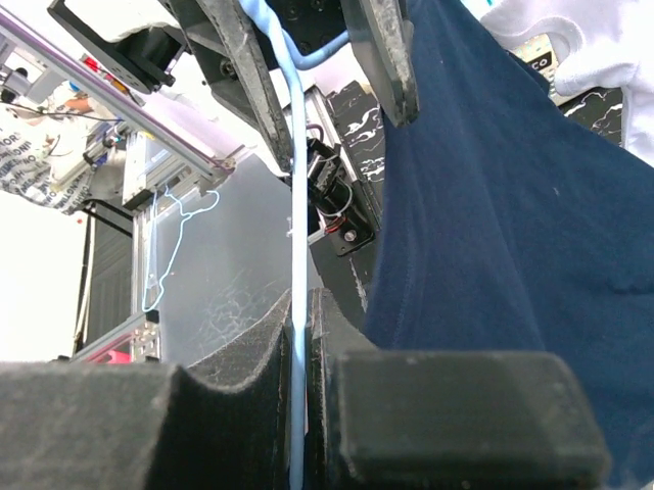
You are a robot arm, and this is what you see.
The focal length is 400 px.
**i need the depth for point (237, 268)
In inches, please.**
That's 30.2 inches.

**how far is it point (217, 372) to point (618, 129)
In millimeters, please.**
Roughly 603 millimeters.

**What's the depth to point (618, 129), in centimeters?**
Somewhere near 50.1 centimeters.

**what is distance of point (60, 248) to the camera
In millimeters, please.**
2596 millimeters, roughly.

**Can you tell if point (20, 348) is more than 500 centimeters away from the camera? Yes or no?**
no

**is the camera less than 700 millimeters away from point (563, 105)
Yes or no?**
yes

